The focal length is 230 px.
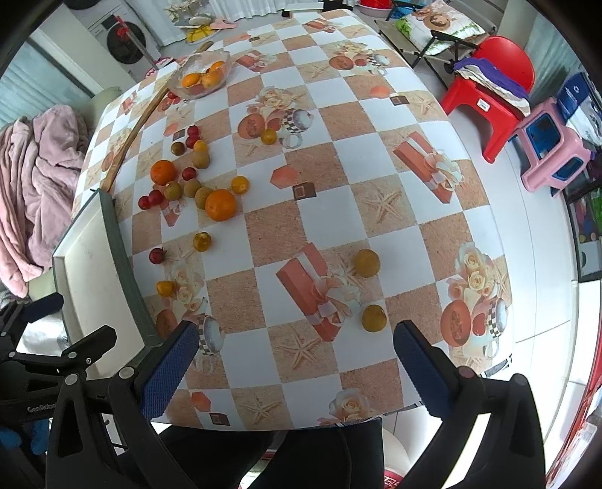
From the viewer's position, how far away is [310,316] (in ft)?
0.770

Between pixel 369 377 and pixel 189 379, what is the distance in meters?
0.216

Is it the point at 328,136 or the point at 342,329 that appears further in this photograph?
the point at 328,136

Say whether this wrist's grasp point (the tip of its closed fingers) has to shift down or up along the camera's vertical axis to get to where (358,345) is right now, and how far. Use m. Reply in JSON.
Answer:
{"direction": "down", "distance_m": 0.055}

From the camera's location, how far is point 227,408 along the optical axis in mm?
229

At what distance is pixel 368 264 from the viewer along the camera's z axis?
0.214 metres

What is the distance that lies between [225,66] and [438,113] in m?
0.358

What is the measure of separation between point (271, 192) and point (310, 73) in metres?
0.234

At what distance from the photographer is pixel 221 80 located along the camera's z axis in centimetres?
30.3

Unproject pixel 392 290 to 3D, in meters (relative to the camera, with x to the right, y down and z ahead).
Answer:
(0.101, 0.035, 0.225)

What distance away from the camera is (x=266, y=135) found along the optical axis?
26.3cm

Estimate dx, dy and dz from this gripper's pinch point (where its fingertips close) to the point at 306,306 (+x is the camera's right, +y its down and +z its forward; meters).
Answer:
(0.010, 0.016, 0.108)

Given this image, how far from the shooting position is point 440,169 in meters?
0.229

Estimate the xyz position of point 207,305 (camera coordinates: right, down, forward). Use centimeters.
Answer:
(-10.3, 5.7, 25.5)

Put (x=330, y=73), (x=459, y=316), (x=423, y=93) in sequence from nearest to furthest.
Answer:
(x=459, y=316) → (x=423, y=93) → (x=330, y=73)

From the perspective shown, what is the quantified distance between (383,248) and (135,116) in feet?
1.855

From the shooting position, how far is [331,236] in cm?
24.5

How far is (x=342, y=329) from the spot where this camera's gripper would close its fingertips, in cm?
11.6

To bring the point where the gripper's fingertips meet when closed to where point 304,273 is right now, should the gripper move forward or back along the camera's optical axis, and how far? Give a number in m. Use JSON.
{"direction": "forward", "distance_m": 0.114}

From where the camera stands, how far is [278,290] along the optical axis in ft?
0.802

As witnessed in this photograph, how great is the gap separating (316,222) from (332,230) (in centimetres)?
1.9

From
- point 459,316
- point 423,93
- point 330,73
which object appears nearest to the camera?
point 459,316

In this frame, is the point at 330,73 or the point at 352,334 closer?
the point at 352,334

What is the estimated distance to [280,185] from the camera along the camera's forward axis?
0.265 meters

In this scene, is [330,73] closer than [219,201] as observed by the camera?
No

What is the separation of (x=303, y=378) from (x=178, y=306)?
0.573ft

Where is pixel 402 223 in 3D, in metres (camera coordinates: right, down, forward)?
(0.118, -0.037, 0.234)
